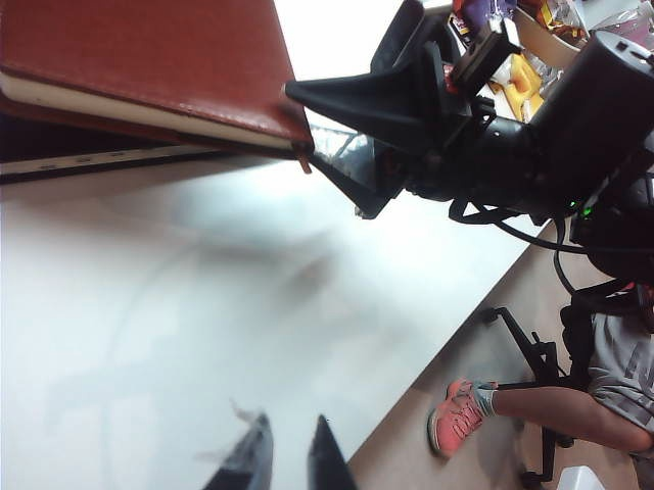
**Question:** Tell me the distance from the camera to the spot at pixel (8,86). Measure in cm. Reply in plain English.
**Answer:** The z-distance from the camera to the spot at pixel (8,86) is 19.3 cm.

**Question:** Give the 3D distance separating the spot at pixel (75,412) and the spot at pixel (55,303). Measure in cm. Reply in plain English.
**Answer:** Going straight from the spot at pixel (75,412) to the spot at pixel (55,303) covers 5.4 cm.

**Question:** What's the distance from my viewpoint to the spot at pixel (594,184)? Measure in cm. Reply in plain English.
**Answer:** From the lens, the spot at pixel (594,184) is about 27.8 cm away.

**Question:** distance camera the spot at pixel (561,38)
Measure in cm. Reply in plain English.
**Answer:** The distance between the camera and the spot at pixel (561,38) comes out to 83.8 cm.

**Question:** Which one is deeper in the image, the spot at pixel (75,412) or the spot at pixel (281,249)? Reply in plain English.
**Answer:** Of the two, the spot at pixel (281,249) and the spot at pixel (75,412), the farther is the spot at pixel (281,249).

